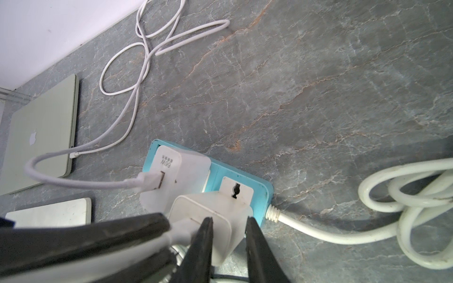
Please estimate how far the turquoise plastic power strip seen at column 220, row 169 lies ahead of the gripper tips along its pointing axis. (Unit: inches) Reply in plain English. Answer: In the gripper's forward direction, the gap from the tips to the turquoise plastic power strip seen at column 220, row 169 measures 2.6 in.
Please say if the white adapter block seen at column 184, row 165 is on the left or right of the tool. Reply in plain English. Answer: To line up with the white adapter block seen at column 184, row 165, the gripper must shift left.
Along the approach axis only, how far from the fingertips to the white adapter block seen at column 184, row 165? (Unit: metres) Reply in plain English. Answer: Along the tool axis, the white adapter block seen at column 184, row 165 sits beyond the tool tip by 0.045 m.
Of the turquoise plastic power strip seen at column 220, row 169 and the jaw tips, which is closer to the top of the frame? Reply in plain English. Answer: The turquoise plastic power strip seen at column 220, row 169 is closer to the top edge than the jaw tips.
